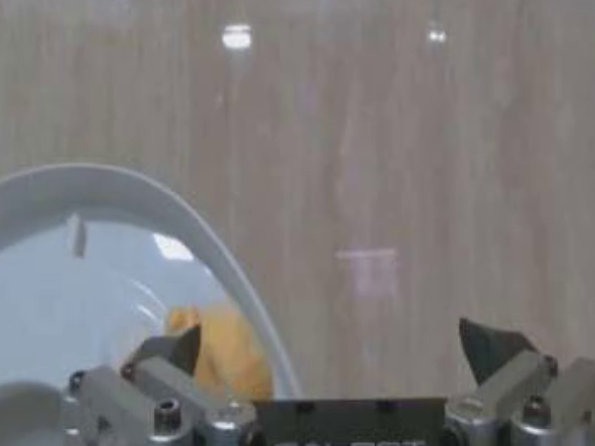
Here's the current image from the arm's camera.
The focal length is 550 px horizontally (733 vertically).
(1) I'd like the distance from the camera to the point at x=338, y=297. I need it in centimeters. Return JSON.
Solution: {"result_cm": 69.7}
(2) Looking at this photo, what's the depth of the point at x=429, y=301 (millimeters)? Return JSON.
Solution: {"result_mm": 688}
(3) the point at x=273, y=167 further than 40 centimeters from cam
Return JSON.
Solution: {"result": true}
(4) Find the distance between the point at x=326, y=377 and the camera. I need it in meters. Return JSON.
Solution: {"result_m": 0.672}
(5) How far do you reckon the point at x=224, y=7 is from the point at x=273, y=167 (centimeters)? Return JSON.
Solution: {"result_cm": 18.0}
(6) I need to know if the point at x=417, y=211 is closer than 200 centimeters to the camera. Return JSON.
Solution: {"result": true}
